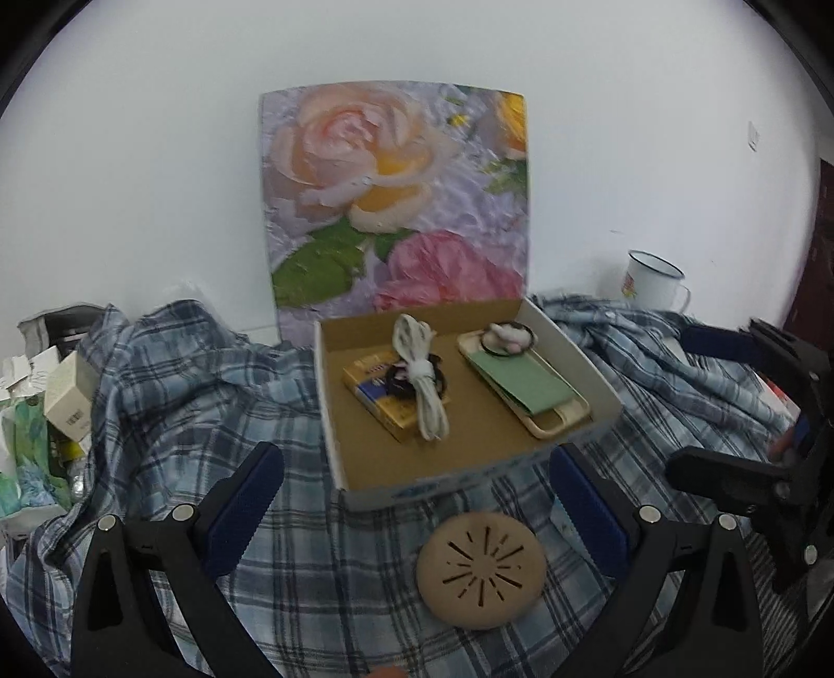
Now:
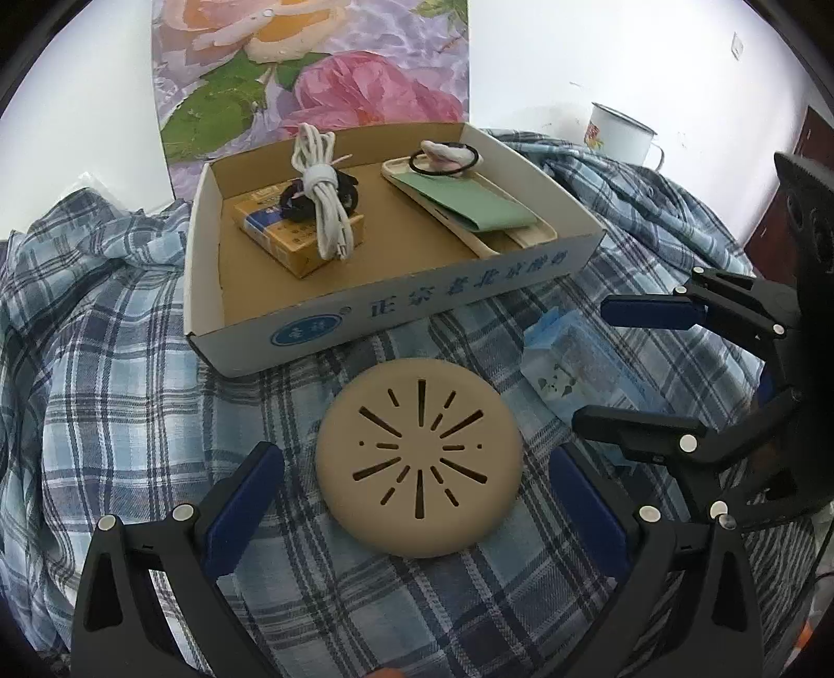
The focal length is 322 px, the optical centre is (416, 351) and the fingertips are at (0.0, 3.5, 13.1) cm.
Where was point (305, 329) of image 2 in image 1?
[415, 490]
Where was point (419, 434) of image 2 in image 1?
[484, 559]
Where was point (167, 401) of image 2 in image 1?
[294, 518]
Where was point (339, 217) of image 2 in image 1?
[437, 408]
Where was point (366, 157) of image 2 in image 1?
[445, 330]
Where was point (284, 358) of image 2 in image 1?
[392, 503]
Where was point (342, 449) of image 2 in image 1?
[435, 565]
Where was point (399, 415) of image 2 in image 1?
[472, 547]
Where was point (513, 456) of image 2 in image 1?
[540, 572]
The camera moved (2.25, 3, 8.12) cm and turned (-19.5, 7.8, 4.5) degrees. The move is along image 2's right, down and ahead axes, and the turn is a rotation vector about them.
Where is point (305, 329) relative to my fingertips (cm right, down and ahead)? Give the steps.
In image 1: (415, 490)
Lens distortion: too large to triangulate
Depth by eye ≈ 12.7 cm
Right of the camera ≈ -4.6 cm
Down from the camera ≈ -0.9 cm
Offset = (right, down, depth) - fingertips = (-4.6, -0.9, 12.7) - (0.0, 3.5, 13.1) = (-4.6, -4.4, -0.4) cm
Between the fingers? no
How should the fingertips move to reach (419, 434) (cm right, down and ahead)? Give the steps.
In image 1: (484, 559)
Lens distortion: too large to triangulate
Depth by eye ≈ 11.9 cm
Right of the camera = (x - centre x) * depth / focal length = (419 - 416) * 11.9 / 322 = 0.1 cm
Down from the camera = (y - centre y) * depth / focal length = (434 - 351) * 11.9 / 322 = 3.1 cm
Offset = (right, down, depth) - fingertips = (0.1, 3.1, 11.9) - (0.0, 3.5, 13.1) = (0.1, -0.4, -1.2) cm
Between the fingers? yes
